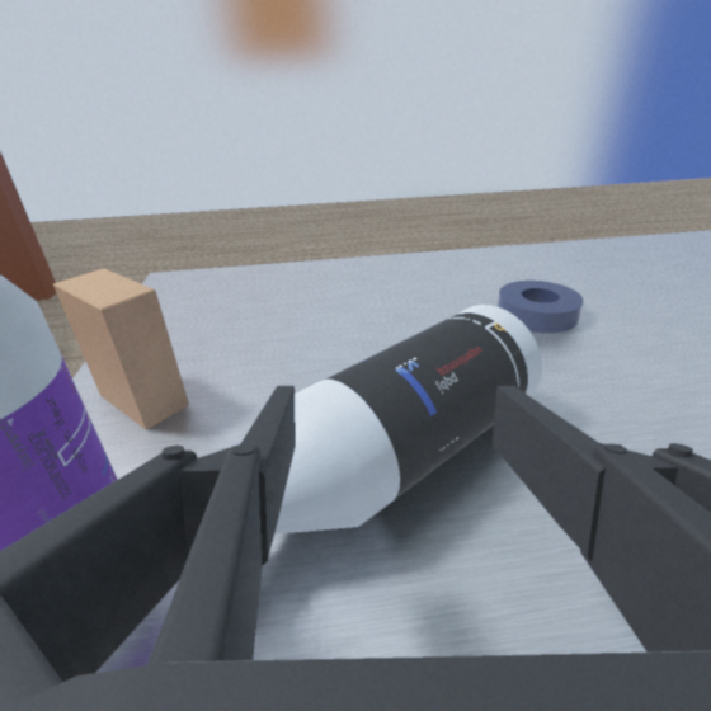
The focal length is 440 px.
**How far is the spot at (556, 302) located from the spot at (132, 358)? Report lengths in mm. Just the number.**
330

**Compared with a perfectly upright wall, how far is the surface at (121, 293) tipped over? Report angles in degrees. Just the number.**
89

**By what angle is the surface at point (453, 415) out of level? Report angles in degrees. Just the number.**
66

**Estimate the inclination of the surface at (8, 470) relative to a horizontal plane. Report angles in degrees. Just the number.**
90

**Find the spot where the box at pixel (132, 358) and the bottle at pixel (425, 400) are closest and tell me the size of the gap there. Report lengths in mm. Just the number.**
100

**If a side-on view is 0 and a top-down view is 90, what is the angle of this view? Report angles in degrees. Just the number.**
32

